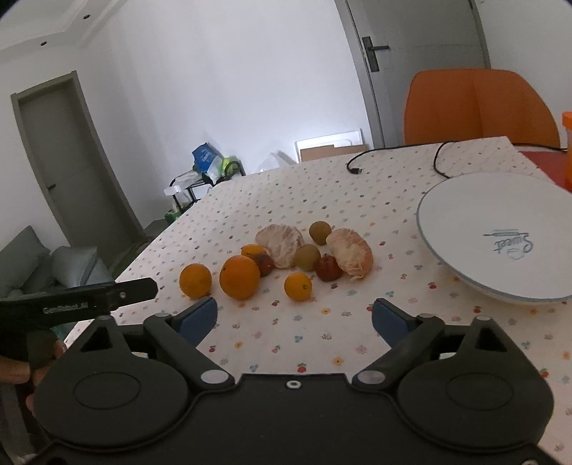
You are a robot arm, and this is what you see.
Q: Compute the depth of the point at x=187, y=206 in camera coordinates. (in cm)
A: about 222.2 centimetres
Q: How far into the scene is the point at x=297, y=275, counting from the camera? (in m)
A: about 0.237 metres
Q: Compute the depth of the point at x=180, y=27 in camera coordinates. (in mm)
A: about 1411 millimetres
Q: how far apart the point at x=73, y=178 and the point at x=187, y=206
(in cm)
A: about 120.3 centimetres
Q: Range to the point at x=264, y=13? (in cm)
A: about 127.4 centimetres
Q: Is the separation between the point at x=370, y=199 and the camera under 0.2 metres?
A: no
